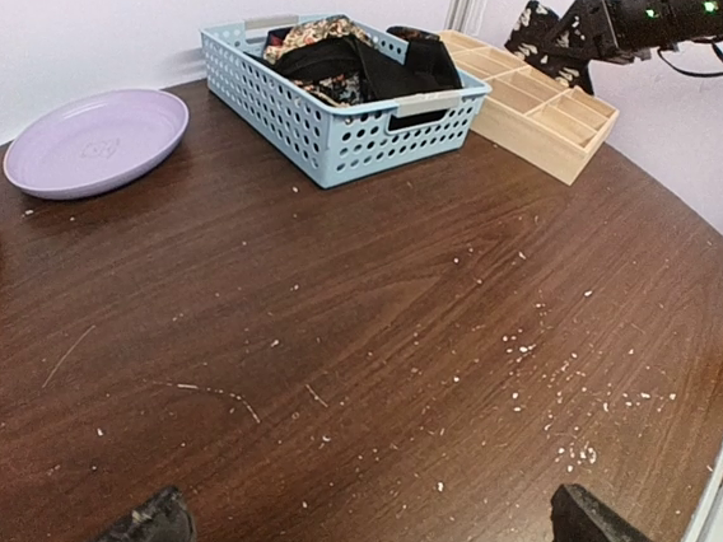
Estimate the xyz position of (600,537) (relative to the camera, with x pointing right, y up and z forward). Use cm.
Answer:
(4.9, -5.3, 6.6)

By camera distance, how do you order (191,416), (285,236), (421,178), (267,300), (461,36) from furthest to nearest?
1. (461,36)
2. (421,178)
3. (285,236)
4. (267,300)
5. (191,416)

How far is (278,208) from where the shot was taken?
350 mm

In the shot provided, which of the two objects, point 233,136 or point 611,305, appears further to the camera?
point 233,136

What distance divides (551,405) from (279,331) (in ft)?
0.61

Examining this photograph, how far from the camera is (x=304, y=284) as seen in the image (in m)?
0.30

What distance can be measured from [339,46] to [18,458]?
1.624ft

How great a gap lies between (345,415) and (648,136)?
66.1 cm

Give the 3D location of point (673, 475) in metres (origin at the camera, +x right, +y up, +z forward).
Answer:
(0.225, -0.143, 0.225)

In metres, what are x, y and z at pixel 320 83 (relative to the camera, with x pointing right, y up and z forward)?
(-0.049, 0.223, 0.475)

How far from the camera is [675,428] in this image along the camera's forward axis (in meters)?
0.25

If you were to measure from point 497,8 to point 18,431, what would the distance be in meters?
0.93

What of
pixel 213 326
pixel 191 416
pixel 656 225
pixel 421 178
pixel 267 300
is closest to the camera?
pixel 191 416

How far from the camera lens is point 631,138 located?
0.60 metres

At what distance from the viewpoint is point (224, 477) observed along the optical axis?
0.20 metres

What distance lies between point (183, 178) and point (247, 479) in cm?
27.1

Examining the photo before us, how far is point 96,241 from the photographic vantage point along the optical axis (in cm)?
29.7

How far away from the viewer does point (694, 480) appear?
22.2cm

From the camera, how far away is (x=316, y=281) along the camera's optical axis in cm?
30.0

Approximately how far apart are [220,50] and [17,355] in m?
0.36

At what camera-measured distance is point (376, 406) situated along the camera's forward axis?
24.2 centimetres

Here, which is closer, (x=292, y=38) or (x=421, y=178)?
(x=421, y=178)
